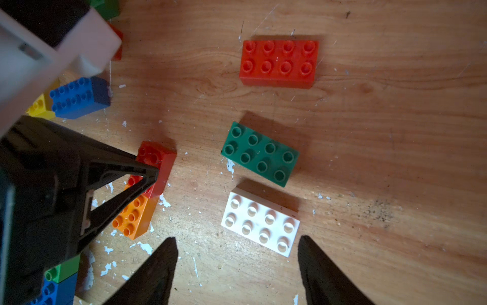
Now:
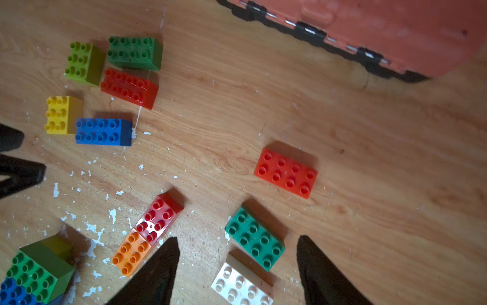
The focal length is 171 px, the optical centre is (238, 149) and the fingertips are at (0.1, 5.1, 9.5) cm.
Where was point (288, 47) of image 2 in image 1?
out of view
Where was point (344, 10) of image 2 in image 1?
out of view
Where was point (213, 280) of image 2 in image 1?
[222, 217]
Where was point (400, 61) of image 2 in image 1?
out of view
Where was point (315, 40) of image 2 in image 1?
out of view
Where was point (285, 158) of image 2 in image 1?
[273, 40]
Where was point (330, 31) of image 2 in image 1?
out of view
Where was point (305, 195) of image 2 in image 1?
[309, 75]
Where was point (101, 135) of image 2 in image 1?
[74, 97]
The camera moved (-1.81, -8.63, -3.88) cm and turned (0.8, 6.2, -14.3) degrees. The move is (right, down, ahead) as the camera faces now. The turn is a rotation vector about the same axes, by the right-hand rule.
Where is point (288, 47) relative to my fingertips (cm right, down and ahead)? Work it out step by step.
In image 1: out of view, so can't triangulate
Depth ≈ 21.8 cm
Right of the camera ≈ 6.3 cm
Down from the camera ≈ -12.0 cm
Offset = (right, down, depth) − fingertips = (6.3, -12.0, 21.8) − (0.1, 5.1, 9.5) = (6.2, -17.1, 12.3) cm
Between the fingers? no
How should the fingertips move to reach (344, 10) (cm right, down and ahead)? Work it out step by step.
In image 1: out of view, so can't triangulate
Depth ≈ 15.2 cm
Right of the camera ≈ 9.5 cm
Down from the camera ≈ -11.5 cm
Offset = (right, down, depth) − fingertips = (9.5, -11.5, 15.2) − (0.1, 5.1, 9.5) = (9.4, -16.6, 5.7) cm
Between the fingers? no
